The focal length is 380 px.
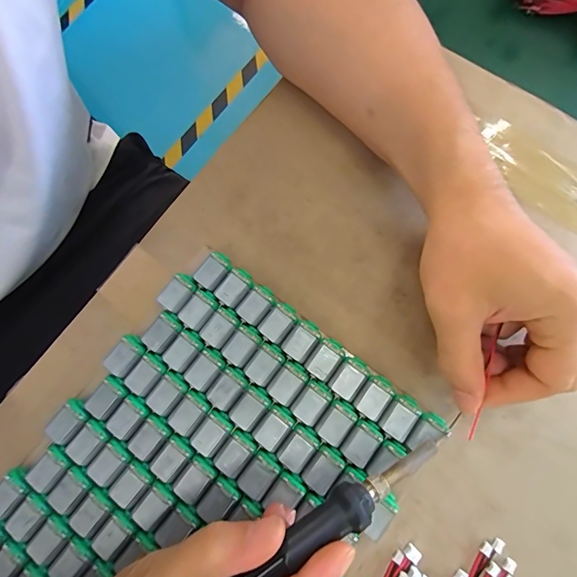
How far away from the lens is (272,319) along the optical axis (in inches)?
9.95

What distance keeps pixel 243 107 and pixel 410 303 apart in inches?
43.14

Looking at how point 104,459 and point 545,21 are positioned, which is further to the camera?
point 545,21

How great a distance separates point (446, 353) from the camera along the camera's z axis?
0.210 m

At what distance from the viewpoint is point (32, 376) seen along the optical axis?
266mm

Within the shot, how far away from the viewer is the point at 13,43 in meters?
0.204

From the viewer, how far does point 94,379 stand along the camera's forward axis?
261 mm

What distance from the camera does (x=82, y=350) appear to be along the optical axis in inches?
10.49

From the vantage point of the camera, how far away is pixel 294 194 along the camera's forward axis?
0.287 meters

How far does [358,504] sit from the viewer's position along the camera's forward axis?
18.6 cm

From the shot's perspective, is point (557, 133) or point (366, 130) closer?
point (366, 130)

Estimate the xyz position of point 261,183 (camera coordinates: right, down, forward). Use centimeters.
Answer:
(-2.1, -8.1, 29.2)

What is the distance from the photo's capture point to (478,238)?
0.200 meters

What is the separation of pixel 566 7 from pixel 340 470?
0.387m

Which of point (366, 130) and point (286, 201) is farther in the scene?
point (286, 201)

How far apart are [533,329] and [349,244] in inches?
4.94

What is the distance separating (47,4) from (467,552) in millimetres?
418

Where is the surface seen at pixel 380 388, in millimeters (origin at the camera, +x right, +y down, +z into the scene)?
(58, 63, 242)

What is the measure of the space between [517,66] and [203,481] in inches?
15.09

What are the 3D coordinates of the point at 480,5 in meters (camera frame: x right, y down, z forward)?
(0.158, -0.234, 0.313)

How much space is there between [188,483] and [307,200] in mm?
209
